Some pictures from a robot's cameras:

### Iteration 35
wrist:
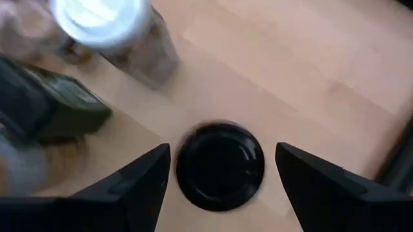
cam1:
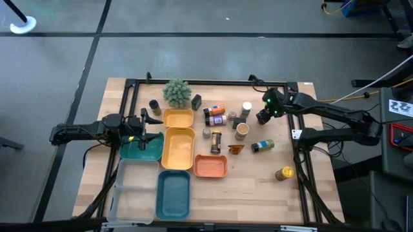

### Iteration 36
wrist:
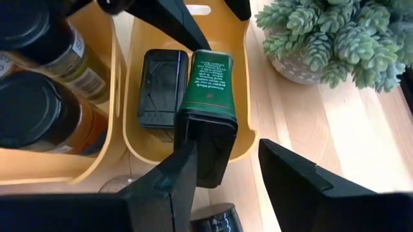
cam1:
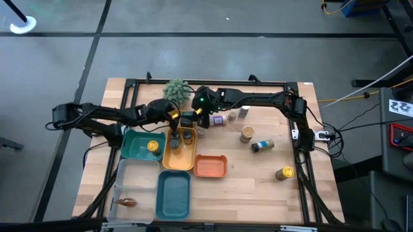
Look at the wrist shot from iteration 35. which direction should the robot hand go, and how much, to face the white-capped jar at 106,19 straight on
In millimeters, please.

left: 62, up: 65

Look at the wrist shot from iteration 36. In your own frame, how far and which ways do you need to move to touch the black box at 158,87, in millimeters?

left: 43, up: 24, forward: 46

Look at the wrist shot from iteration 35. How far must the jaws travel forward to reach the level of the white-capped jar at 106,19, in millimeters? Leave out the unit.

24

